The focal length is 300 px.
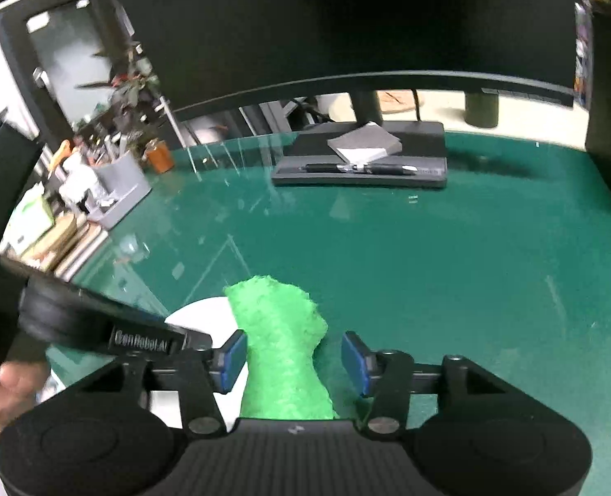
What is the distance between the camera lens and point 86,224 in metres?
0.451

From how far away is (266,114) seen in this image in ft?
4.787

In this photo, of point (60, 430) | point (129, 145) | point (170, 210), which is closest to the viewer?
point (60, 430)

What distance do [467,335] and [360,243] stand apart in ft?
0.460

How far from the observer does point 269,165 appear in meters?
0.479

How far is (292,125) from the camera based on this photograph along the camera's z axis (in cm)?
163.0

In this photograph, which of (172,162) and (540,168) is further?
(172,162)

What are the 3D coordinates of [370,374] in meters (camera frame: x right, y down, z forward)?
(0.021, 0.040, 0.090)

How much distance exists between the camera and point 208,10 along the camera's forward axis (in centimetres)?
29.1

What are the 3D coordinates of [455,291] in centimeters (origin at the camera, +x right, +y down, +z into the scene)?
(12.8, 3.6, 23.8)

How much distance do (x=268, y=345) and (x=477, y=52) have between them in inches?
13.21

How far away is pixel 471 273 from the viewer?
0.246 meters

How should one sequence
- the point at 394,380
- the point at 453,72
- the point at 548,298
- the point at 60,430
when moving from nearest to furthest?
the point at 60,430 → the point at 394,380 → the point at 548,298 → the point at 453,72

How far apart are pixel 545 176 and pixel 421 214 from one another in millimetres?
211

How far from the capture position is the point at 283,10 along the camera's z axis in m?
0.274

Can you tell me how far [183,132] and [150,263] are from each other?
1279 millimetres

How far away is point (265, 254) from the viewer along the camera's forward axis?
0.327 metres

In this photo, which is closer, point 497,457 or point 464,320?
point 497,457

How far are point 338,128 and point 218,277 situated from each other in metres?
0.317

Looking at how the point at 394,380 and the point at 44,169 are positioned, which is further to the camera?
the point at 44,169

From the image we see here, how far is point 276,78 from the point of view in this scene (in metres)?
0.352

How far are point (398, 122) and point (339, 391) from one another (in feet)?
1.341

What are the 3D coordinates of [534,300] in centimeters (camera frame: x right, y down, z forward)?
(19.9, 4.2, 20.7)
